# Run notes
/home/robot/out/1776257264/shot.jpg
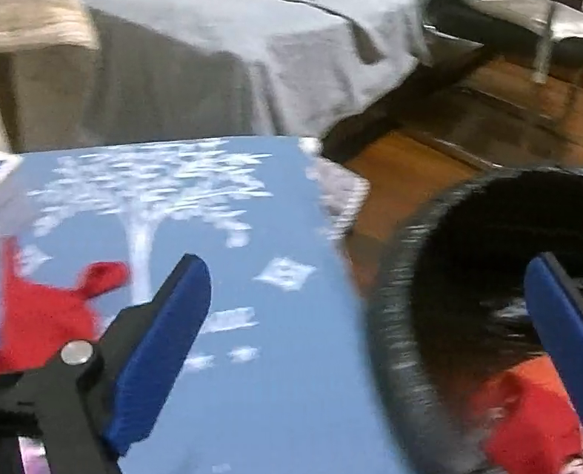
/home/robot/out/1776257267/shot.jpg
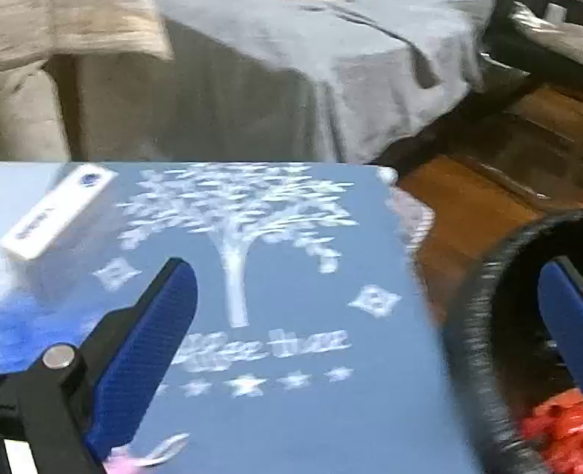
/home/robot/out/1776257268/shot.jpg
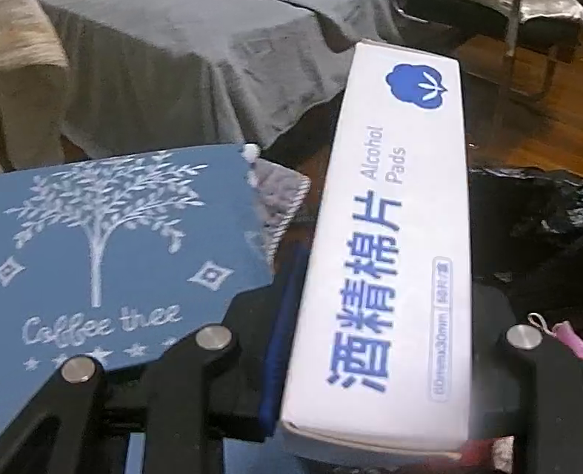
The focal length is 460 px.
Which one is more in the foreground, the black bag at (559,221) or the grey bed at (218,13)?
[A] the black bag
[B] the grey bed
A
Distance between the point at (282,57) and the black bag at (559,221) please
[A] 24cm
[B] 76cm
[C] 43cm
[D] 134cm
B
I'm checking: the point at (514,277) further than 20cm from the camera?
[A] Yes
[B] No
A
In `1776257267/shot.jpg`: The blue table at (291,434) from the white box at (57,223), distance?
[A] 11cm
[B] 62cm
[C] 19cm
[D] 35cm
C
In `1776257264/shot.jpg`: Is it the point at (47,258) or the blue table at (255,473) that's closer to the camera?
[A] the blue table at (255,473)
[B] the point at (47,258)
A
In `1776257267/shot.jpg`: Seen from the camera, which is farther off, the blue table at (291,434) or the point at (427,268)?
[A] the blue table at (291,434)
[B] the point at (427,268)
B
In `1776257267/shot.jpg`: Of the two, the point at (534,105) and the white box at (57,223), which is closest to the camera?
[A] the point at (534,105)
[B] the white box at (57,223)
B
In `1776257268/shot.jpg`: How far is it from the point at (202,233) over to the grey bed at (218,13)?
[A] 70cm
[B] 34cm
A
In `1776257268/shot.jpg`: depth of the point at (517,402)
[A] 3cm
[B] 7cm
B
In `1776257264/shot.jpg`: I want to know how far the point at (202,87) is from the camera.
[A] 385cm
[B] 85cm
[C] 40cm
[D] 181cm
B
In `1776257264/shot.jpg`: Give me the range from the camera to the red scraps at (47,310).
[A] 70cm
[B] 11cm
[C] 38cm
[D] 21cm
D
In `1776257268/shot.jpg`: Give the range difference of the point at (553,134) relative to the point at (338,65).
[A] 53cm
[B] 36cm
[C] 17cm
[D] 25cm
D
